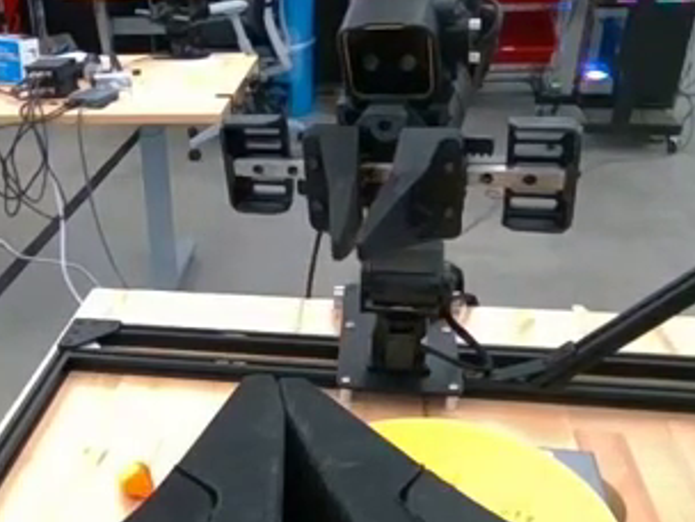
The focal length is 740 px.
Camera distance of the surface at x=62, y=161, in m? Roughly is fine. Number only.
3.6

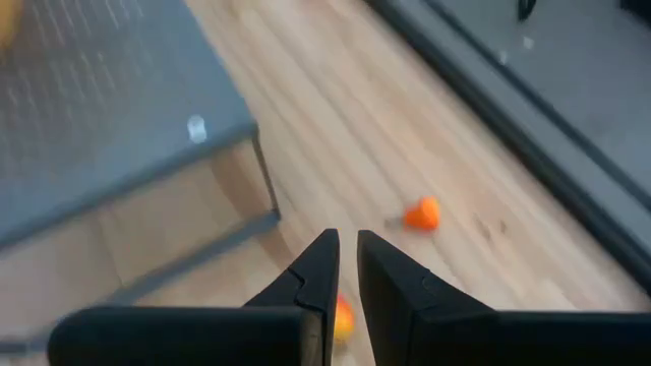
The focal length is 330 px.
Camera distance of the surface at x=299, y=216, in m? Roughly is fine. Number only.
0.3

